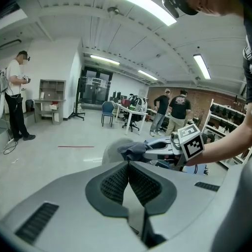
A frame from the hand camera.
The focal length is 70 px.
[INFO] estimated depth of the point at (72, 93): 245 cm.
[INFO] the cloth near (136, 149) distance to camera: 23 cm.
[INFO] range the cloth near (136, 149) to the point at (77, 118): 307 cm.
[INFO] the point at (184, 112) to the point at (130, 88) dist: 445 cm.
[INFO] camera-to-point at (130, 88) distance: 515 cm.
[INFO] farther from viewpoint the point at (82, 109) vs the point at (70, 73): The point at (82, 109).
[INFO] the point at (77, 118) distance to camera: 261 cm.
